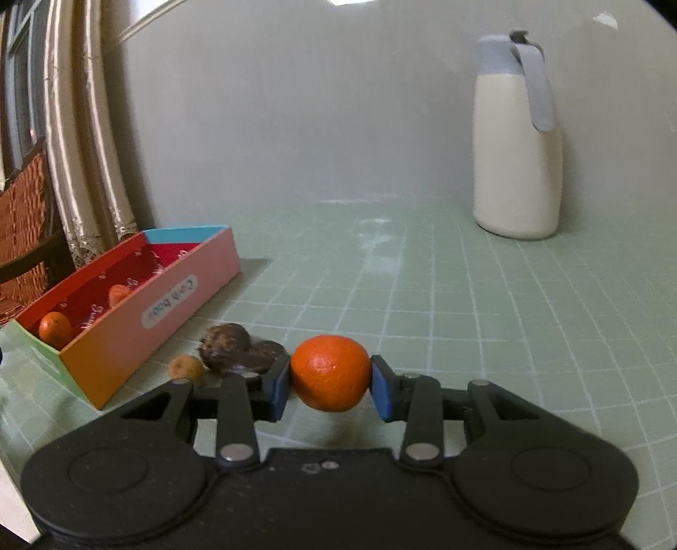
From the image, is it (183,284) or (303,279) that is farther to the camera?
(303,279)

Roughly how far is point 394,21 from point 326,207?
349 mm

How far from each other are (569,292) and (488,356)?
0.130 m

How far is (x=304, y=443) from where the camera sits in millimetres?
153

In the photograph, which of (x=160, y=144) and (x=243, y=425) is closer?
(x=243, y=425)

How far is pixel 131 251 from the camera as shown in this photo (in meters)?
0.364

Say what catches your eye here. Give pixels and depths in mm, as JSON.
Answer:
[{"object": "table", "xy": [466, 296], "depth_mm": 254}, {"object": "orange", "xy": [330, 372], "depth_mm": 113}]

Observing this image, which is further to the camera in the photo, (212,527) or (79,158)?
(79,158)

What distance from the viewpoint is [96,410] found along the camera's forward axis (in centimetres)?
17.6

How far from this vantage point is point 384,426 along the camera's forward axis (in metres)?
0.157

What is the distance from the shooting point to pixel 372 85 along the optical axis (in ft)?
1.364

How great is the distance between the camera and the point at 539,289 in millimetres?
244

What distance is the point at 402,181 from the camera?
0.479m

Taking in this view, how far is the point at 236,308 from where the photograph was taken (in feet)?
0.942

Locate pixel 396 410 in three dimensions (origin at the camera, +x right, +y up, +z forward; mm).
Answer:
(20, -38, 92)

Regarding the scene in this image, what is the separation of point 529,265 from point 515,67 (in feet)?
0.747

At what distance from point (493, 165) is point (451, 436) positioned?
12.54 inches

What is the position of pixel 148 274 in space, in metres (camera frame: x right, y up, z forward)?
(-0.255, 0.018, 0.388)
